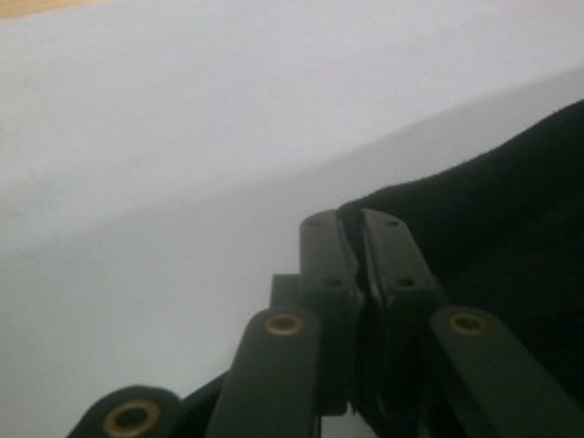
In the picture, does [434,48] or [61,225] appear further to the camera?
[434,48]

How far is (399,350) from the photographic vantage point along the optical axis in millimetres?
78

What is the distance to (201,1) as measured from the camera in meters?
0.20

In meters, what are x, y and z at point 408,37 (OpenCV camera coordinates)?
(0.055, -0.085, 0.218)

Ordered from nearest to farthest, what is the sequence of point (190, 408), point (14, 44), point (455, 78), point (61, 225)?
point (190, 408), point (61, 225), point (14, 44), point (455, 78)

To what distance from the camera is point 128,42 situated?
185 millimetres

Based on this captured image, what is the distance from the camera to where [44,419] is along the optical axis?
12.8 cm

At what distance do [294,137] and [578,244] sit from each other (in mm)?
119

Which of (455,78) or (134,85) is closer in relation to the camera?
(134,85)

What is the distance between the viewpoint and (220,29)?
0.20 m

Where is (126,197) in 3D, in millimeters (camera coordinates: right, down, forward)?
(-56, -7, 159)

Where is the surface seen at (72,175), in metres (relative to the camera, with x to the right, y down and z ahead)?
(-0.074, -0.014, 0.158)

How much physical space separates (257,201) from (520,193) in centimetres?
10.2

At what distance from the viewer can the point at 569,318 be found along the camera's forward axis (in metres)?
0.16

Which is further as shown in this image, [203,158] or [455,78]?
[455,78]

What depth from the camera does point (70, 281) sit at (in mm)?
145

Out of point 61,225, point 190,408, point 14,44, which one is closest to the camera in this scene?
point 190,408

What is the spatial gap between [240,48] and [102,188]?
3.24 inches

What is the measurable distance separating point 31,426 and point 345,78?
0.544 ft

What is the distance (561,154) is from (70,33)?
0.20 metres

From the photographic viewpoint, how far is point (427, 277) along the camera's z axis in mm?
81

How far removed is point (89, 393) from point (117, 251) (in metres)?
0.04

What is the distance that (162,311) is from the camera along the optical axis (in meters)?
0.15
